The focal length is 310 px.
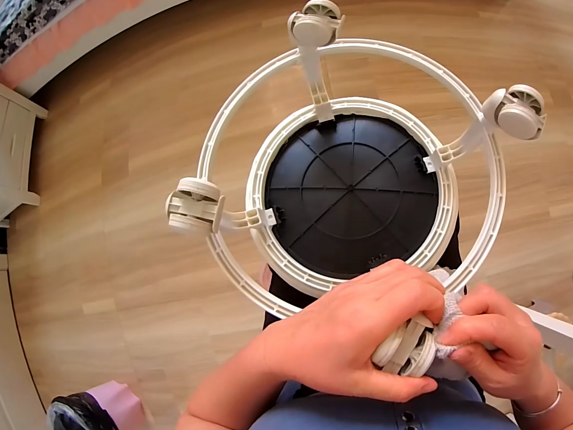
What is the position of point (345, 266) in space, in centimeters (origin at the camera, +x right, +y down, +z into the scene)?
(6.4, 5.7, 32.9)

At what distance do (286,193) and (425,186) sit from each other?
0.163 m

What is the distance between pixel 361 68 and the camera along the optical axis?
842 millimetres

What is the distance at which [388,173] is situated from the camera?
13.06 inches

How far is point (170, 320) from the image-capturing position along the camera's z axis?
0.854 meters

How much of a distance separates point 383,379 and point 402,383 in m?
0.012

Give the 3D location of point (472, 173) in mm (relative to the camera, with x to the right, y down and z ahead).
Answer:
(509, -127, 729)

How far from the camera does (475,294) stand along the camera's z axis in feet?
0.553

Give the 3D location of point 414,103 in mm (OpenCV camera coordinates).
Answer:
(362, -346, 813)

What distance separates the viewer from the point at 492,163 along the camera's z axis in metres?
0.222

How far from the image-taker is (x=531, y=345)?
135 mm

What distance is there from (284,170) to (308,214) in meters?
0.063

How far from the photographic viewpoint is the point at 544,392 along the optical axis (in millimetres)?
151

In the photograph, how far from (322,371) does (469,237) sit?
0.761 m

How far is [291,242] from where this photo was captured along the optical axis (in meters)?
0.350

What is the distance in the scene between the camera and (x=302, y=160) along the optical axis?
14.28 inches

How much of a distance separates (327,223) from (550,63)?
51.46 inches
